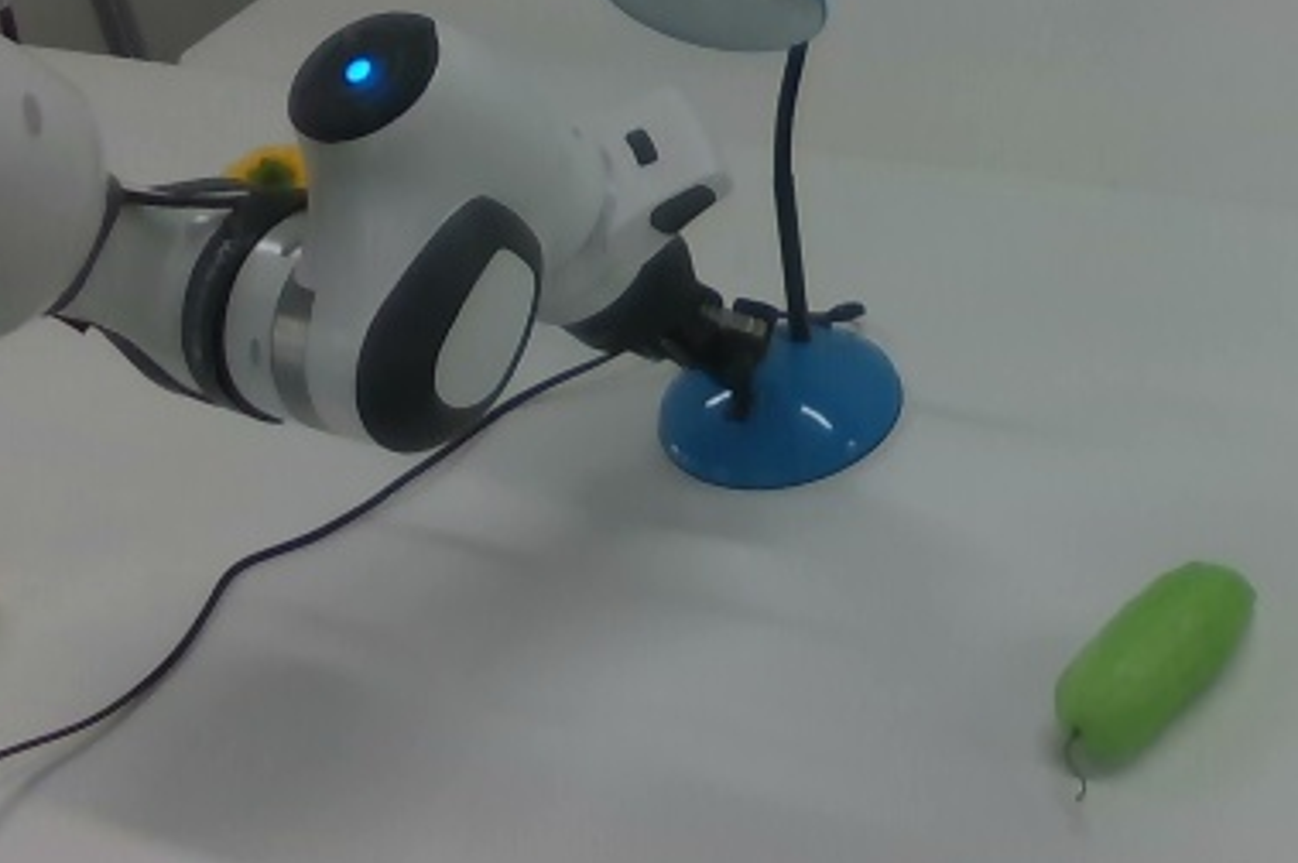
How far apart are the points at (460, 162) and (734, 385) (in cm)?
31.1
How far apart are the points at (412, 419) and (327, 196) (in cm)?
9.8
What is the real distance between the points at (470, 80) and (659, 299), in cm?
18.7
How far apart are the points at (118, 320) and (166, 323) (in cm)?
2.2
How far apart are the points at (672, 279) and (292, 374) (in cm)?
21.4
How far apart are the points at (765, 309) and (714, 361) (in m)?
0.060
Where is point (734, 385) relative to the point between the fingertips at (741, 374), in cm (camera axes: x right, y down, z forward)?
-0.3, 0.5, -1.9
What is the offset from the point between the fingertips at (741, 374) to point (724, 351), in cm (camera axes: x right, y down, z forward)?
-0.6, -1.6, -5.3
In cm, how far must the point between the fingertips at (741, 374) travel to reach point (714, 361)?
5.9
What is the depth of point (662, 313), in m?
1.019
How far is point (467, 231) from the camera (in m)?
0.865
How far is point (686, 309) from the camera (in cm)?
103.2
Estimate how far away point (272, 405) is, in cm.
88.5
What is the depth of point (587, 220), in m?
0.940
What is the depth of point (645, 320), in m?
1.013
